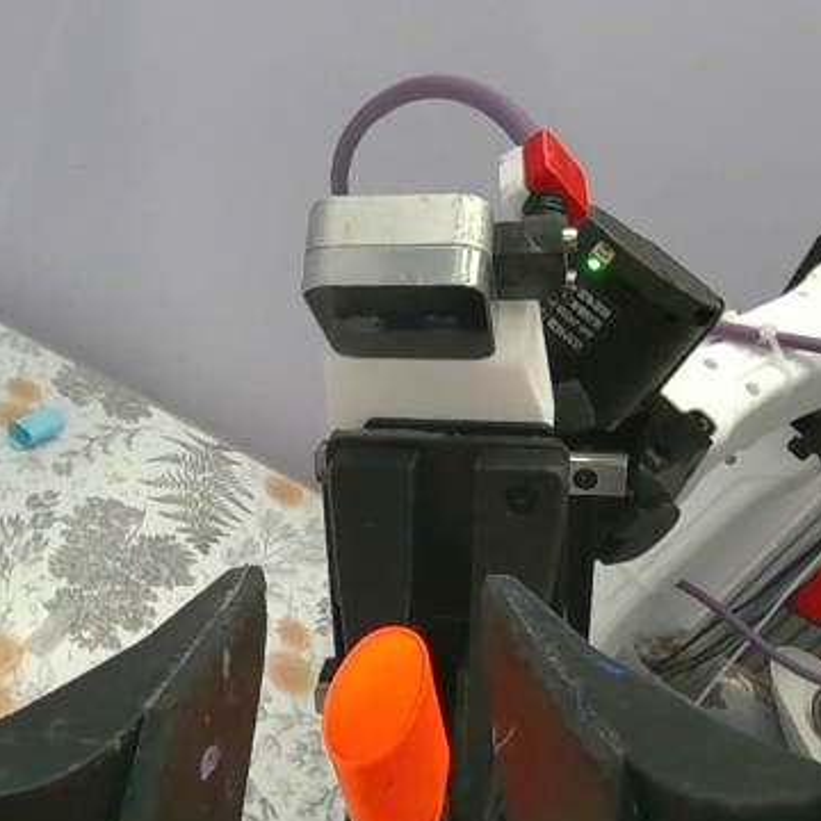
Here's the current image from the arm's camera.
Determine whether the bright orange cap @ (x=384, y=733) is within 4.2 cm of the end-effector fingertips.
Yes.
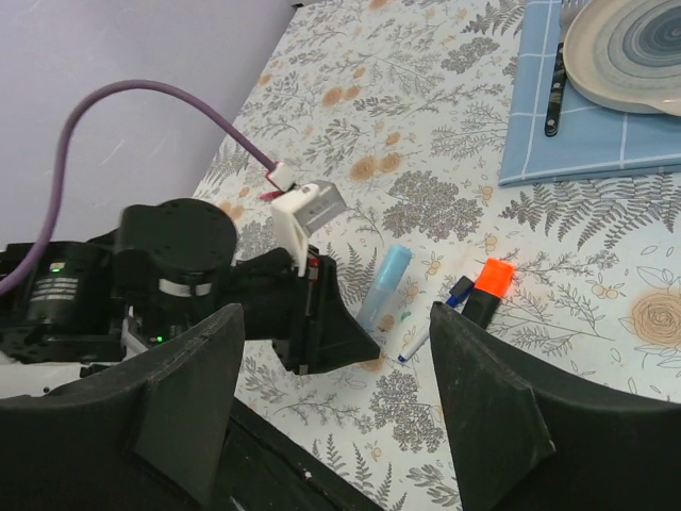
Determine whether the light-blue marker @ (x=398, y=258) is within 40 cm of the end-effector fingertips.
Yes.
